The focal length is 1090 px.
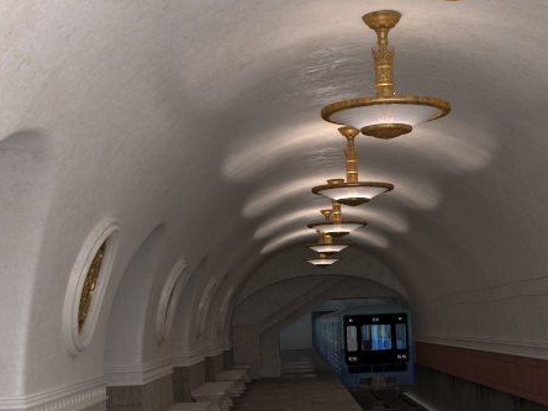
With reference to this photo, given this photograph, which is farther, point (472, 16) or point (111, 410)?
point (111, 410)

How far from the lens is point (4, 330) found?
310 inches

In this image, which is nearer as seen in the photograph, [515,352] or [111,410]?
[111,410]

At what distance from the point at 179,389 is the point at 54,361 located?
11056 mm

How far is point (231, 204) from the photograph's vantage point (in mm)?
16113

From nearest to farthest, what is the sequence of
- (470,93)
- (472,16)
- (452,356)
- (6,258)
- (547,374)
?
1. (6,258)
2. (472,16)
3. (470,93)
4. (547,374)
5. (452,356)

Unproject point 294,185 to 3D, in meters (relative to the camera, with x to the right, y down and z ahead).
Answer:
(0.34, -0.32, 17.96)

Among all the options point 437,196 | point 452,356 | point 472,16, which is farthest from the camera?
point 452,356

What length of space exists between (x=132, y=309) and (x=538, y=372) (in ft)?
20.7

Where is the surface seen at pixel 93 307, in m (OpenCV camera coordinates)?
(-1.62, 0.93, 9.96)

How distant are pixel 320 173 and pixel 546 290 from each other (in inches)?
163

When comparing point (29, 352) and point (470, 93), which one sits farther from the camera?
point (470, 93)

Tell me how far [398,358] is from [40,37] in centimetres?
2733

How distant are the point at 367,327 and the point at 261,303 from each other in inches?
134

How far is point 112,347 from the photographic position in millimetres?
13849

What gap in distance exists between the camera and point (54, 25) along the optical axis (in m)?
5.66

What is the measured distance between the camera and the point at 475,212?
646 inches

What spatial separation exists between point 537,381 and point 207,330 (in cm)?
1104

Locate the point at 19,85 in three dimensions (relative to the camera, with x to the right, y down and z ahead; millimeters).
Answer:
(-1296, -603, 5795)

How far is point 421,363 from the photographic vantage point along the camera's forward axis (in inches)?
1241

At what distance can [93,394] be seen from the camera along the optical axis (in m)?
10.4

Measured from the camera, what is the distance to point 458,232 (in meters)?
18.8

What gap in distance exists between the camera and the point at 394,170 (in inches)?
654
